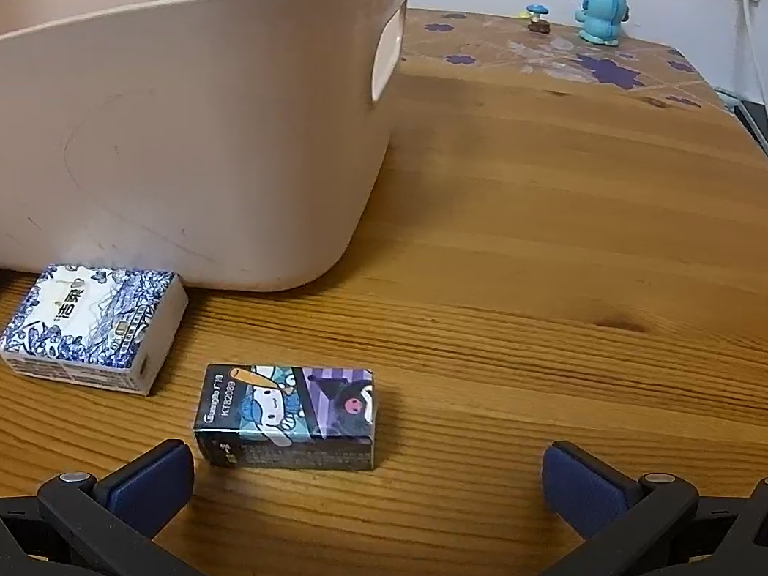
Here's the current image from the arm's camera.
- In this picture, how far from the camera is the cartoon-printed box at (285, 416)?
- about 15.1 cm
- is the cartoon-printed box at (285, 416) thinner than 2 cm across
Write 1 for yes and 0 for no.
- 0
- How long do you think the cartoon-printed box at (285, 416) is?
- about 5.1 cm
- need distance the tissue pack at (89, 325) to the blue figurine at (599, 14)
- about 52.2 cm
